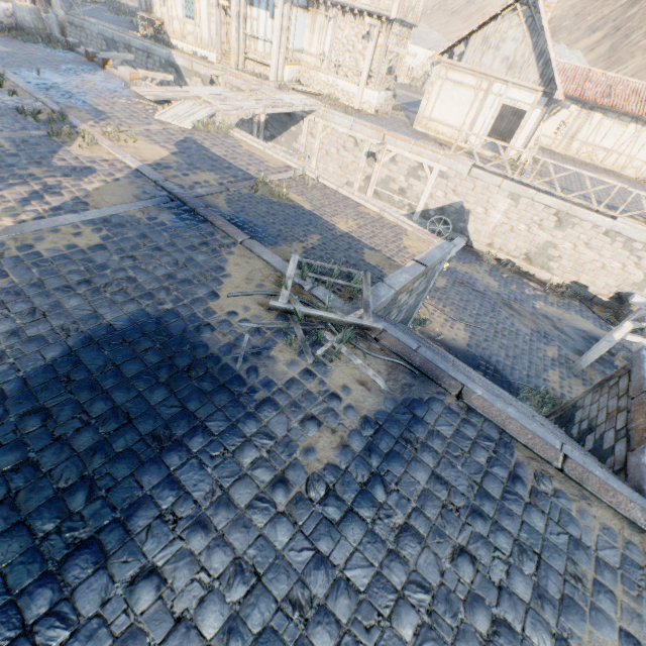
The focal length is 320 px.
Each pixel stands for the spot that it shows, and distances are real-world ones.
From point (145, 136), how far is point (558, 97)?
16.3 metres

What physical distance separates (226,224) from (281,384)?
3.91 metres

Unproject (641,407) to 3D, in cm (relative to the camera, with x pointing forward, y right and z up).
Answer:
(535, 527, -140)

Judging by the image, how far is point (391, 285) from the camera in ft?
20.7

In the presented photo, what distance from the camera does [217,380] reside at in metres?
4.00

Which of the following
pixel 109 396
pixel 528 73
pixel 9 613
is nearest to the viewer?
pixel 9 613

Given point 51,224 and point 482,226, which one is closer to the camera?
point 51,224

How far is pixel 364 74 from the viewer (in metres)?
17.2

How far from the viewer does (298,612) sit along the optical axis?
8.61ft

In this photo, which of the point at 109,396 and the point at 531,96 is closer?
the point at 109,396

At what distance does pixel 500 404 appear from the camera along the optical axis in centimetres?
465

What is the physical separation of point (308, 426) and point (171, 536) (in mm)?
1651

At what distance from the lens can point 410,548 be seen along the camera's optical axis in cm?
312

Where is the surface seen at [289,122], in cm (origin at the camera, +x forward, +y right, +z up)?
(1738, -182, 1078)

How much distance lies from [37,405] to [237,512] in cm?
236

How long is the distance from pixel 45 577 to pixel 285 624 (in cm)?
187

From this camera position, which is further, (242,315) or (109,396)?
(242,315)

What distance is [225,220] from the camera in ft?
21.7

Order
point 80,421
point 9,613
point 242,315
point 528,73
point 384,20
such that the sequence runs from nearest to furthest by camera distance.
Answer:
point 9,613 → point 80,421 → point 242,315 → point 528,73 → point 384,20

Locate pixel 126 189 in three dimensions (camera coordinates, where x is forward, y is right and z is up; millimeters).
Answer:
(6805, -4136, 2818)

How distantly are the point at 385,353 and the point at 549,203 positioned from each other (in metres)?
13.4

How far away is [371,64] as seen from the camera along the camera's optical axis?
56.7 feet

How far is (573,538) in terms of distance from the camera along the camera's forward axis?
3.52 metres
